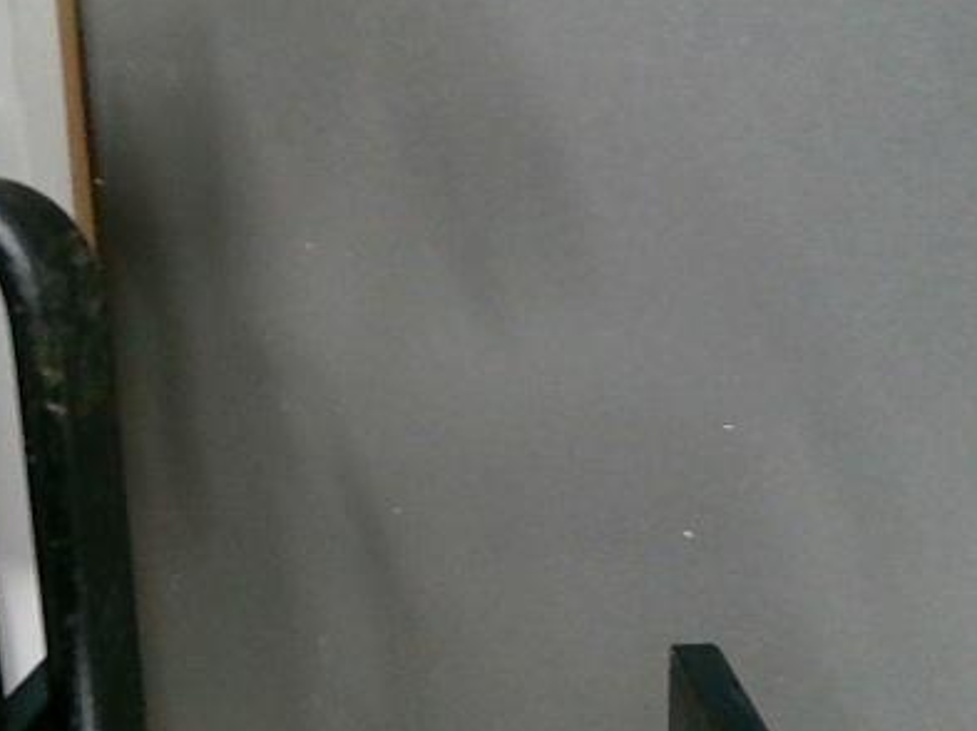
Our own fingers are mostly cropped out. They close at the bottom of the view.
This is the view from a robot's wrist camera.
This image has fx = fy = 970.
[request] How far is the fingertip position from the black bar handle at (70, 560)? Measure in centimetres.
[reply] 6.9
